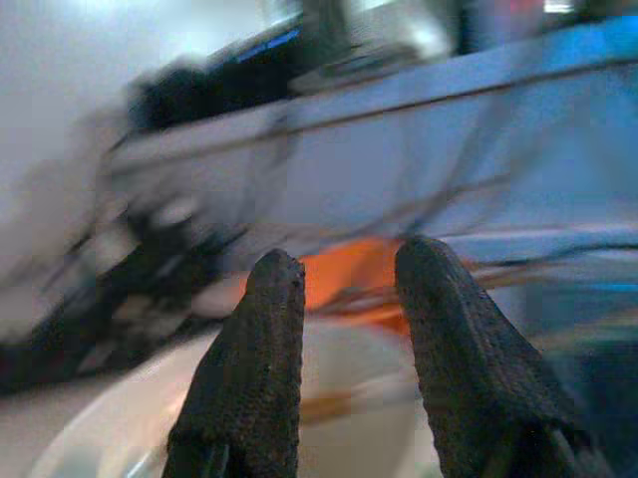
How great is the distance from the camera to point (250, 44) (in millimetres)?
595

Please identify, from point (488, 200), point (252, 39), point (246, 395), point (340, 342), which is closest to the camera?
point (246, 395)

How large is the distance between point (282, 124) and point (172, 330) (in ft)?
0.93

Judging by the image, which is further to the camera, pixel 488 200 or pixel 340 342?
pixel 488 200

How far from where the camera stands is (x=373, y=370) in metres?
0.19

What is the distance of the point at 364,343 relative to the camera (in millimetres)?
205

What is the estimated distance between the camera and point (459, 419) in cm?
6.2

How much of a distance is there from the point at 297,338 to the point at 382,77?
17.17 inches

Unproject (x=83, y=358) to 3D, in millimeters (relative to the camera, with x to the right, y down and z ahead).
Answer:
(-227, 111, 381)

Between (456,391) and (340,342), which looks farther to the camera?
(340,342)

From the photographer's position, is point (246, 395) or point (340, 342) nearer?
point (246, 395)

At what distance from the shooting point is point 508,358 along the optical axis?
0.200 ft

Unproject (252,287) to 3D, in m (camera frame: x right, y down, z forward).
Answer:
(-0.015, 0.010, 0.085)

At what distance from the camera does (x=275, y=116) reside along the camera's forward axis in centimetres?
51.7

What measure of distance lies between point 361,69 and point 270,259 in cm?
39.3

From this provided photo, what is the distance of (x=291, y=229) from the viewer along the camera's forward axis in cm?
57.4

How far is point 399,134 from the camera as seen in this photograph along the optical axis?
47.2cm

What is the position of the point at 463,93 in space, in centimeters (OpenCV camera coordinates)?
(14.9, -15.8, 42.6)

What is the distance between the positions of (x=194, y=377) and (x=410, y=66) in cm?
44.7

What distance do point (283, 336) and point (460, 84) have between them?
425mm

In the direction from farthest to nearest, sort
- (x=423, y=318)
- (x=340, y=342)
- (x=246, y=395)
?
(x=340, y=342) → (x=423, y=318) → (x=246, y=395)

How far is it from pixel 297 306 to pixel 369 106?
42.8cm

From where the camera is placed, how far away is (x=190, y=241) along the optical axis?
1.869 feet
